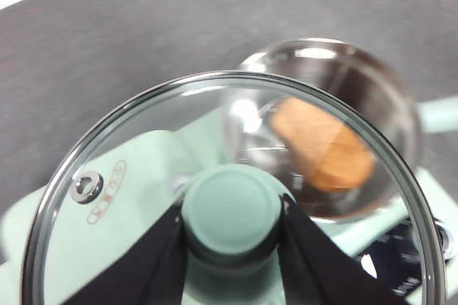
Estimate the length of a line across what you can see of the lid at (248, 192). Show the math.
True size ≈ 15.6 cm
Endpoints: (43, 195), (420, 191)
Size in the image = √((420 - 43)² + (195 - 191)²) = 377 px
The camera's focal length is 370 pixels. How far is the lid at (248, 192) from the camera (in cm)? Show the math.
Distance = focal length · true size / size in the image = 370 · 15.6 / 377 = 15.3 cm
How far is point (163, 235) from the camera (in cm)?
9.4
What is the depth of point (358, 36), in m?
0.50
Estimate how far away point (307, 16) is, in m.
0.51
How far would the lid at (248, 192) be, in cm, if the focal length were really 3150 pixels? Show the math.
Distance = focal length · true size / size in the image = 3150 · 15.6 / 377 = 130.3 cm
